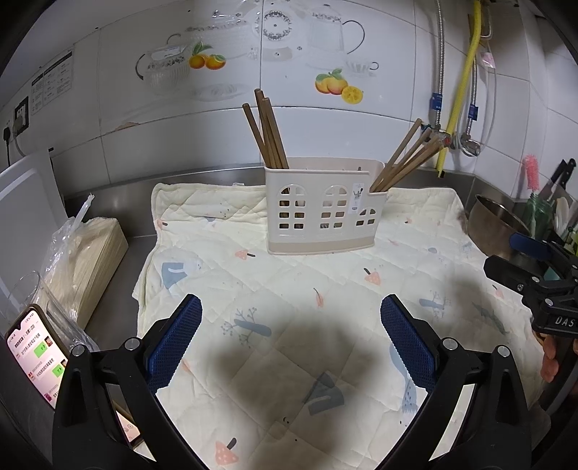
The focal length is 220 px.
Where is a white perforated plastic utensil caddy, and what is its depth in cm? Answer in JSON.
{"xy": [322, 208], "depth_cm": 32.0}
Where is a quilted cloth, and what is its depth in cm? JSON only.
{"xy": [292, 374], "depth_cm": 19.8}
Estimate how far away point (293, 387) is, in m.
0.186
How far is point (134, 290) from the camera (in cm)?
25.4
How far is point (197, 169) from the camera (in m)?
0.378
